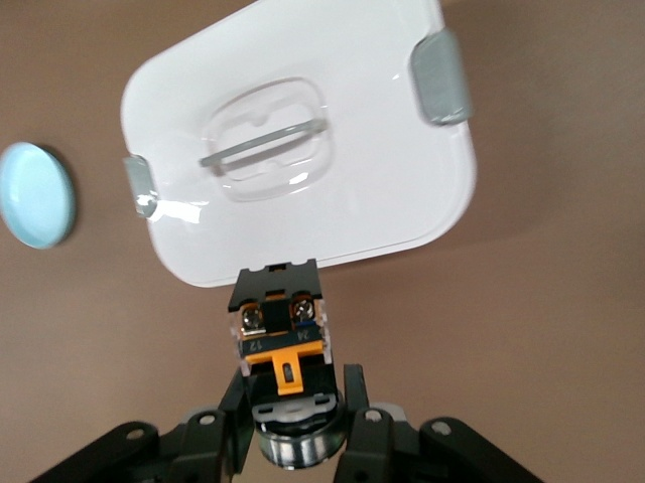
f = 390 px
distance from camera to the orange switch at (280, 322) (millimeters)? 118
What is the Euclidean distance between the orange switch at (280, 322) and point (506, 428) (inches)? 18.0
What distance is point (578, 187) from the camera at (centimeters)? 39.8
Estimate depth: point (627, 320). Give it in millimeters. 399
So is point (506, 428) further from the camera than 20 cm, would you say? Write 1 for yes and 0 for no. 1
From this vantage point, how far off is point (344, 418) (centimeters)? 12.8
